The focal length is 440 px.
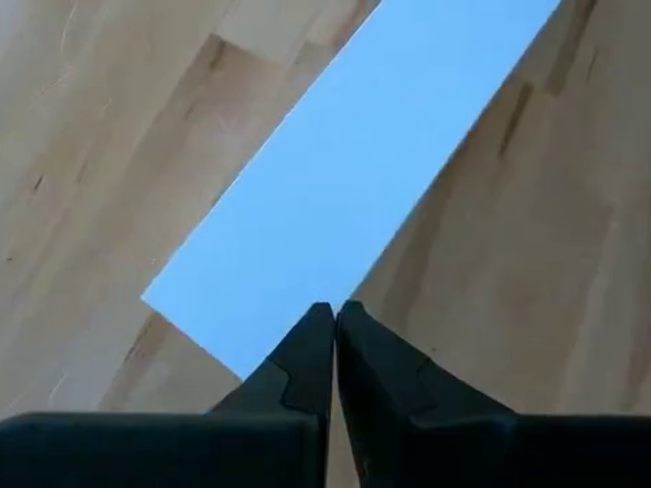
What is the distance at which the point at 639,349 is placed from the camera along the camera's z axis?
21.7 cm

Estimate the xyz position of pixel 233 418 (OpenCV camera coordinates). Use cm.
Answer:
(-0.7, 1.4, 3.5)

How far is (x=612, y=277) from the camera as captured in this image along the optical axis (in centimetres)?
22.4

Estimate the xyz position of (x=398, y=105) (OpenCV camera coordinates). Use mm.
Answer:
(23, -45, 145)

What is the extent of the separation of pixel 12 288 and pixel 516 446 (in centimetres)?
20.7

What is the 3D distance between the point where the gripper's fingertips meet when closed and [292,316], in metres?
0.02

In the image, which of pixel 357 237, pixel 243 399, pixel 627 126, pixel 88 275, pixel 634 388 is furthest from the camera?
pixel 627 126

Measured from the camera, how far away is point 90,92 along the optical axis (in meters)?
0.20

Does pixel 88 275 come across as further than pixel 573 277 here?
No

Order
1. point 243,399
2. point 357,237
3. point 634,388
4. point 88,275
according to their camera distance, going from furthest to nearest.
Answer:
point 634,388
point 88,275
point 357,237
point 243,399

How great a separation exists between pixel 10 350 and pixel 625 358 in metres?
0.28

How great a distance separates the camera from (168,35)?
0.22 metres

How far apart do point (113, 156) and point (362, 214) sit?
131 millimetres

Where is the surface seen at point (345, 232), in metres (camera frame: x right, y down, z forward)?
(0.006, -0.003, 0.135)

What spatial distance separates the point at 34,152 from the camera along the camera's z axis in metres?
0.19

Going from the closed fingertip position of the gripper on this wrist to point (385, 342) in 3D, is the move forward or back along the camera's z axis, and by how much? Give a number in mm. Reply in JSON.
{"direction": "back", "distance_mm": 27}

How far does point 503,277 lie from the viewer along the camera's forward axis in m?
0.21

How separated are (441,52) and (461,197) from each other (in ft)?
0.28

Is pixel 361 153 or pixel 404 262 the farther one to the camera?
pixel 404 262

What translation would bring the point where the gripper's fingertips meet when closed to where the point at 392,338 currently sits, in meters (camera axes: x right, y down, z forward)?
(0.012, -0.002, -0.025)

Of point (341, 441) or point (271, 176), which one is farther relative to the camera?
point (341, 441)

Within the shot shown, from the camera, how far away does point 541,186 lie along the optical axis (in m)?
0.23

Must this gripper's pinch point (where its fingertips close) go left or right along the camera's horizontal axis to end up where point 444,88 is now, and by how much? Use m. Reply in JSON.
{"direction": "right", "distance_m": 0.038}

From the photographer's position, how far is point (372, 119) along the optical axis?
14.3cm

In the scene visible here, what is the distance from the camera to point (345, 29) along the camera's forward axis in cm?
23.3

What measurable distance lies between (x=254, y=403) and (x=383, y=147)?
10.2 centimetres

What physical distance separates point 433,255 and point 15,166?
0.652ft
